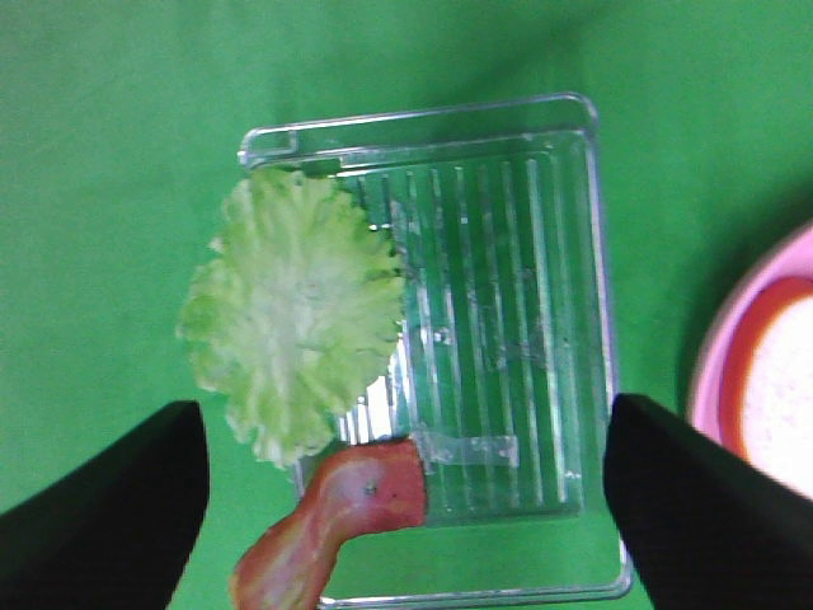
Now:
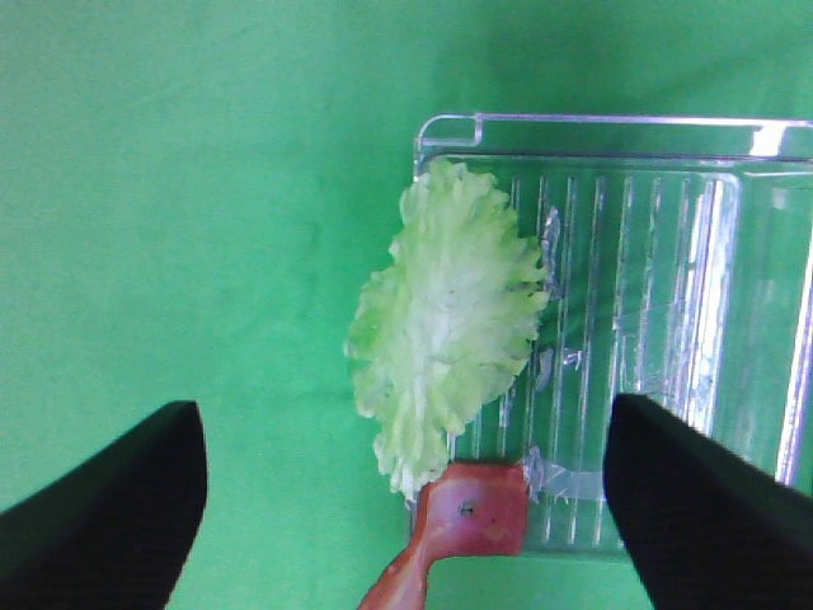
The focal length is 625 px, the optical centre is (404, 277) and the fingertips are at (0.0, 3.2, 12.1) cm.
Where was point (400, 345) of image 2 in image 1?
[244, 329]
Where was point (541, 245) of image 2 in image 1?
[392, 236]
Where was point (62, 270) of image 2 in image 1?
out of view
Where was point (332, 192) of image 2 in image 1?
[204, 214]
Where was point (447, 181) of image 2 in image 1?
[281, 186]
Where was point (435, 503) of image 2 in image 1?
[337, 484]
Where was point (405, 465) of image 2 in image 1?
[270, 437]
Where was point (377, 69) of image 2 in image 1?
[224, 102]
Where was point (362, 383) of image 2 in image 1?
[201, 361]
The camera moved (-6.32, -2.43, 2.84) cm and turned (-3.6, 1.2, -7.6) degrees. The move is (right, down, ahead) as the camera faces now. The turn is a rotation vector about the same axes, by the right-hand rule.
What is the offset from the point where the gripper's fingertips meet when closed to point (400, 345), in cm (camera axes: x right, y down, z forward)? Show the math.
Same point in image 1: (244, 329)
Lens distortion: small
Without the rotation = (244, 329) rotated by (3.6, -1.2, 7.6) degrees = (227, 267)
Parallax in x = 227 - 400 = -173 px
Pixels from centre = 227 - 404 = -177 px
Depth = (focal length * move right - pixels from centre * move ahead) / parallax = (625 * (-6.32) - (-177) * 2.84) / (-173) = (-3950 - (-502.68)) / (-173) = -3447.32 / (-173) = 19.9 cm
Right of the camera = (x - centre x) * depth / focal length = (400 - 404) * 19.9 / 625 = -0.1 cm
Down from the camera = (y - centre y) * depth / focal length = (345 - 277) * 19.9 / 625 = 2.2 cm
Offset = (right, down, depth) - fingertips = (-0.1, 2.2, 19.9) - (0.0, 3.2, 12.1) = (-0.1, -1.0, 7.8) cm
Would the fingertips close on that exact spot? no
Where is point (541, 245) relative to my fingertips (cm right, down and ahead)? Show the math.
Same point in image 1: (392, 236)
Lens distortion: small
Without the rotation = (392, 236) rotated by (3.6, -1.2, 7.6) degrees = (387, 194)
Parallax in x = 387 - 541 = -154 px
Pixels from centre = 387 - 404 = -17 px
Depth = (focal length * move right - pixels from centre * move ahead) / parallax = (625 * (-6.32) - (-17) * 2.84) / (-154) = (-3950 - (-48.28)) / (-154) = -3901.72 / (-154) = 25.3 cm
Right of the camera = (x - centre x) * depth / focal length = (541 - 404) * 25.3 / 625 = 5.5 cm
Down from the camera = (y - centre y) * depth / focal length = (245 - 277) * 25.3 / 625 = -1.3 cm
Offset = (right, down, depth) - fingertips = (5.5, -1.3, 25.3) - (0.0, 3.2, 12.1) = (5.5, -4.5, 13.2) cm
Would the fingertips close on that exact spot? no
